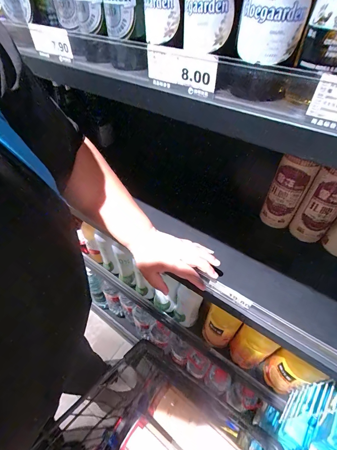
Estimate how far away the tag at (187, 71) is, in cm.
26.5
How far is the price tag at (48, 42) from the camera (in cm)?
35.7
